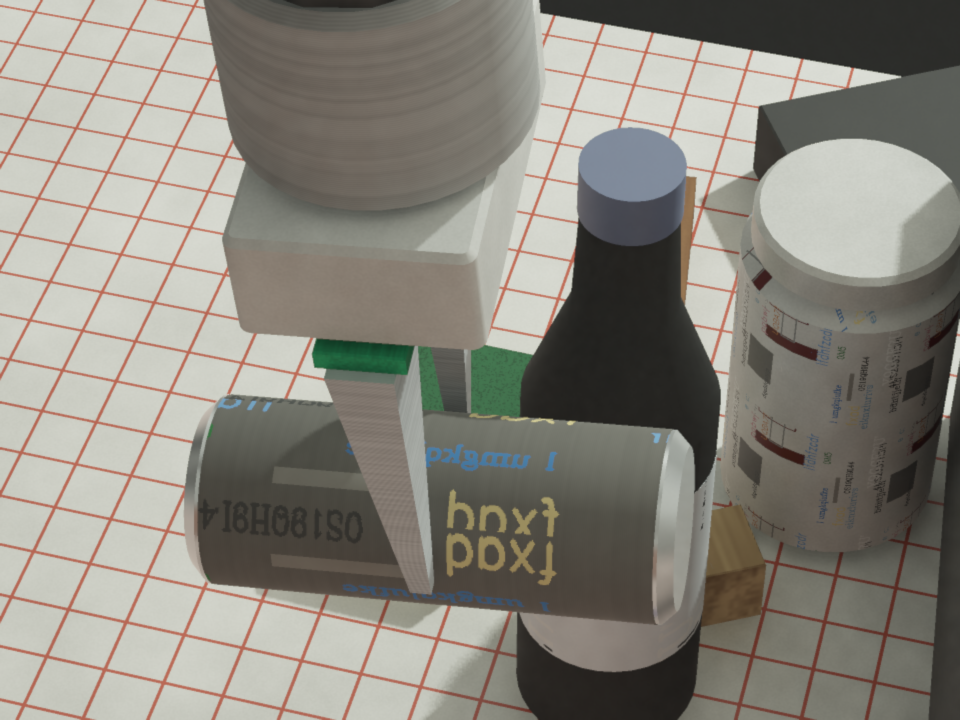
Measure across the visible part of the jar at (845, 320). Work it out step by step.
Actual size ~ 14.5 cm
Opposite edges: (825, 551), (862, 139)
Apparent size = sqrt((862 - 825)**2 + (551 - 139)**2) = 414 px
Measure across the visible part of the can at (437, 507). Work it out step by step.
Actual size ~ 13.8 cm
Opposite edges: (185, 487), (691, 529)
Apparent size = sqrt((691 - 185)**2 + (529 - 487)**2) = 508 px
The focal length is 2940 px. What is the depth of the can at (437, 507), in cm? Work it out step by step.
Distance from the camera = focal length * actual size / apparent size = 2940 * 13.8 / 508 = 79.9 cm
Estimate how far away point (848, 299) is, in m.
0.919
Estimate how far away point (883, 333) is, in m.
0.926
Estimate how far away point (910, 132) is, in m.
1.108
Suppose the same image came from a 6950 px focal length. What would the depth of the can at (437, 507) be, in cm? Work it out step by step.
Distance from the camera = focal length * actual size / apparent size = 6950 * 13.8 / 508 = 188.8 cm
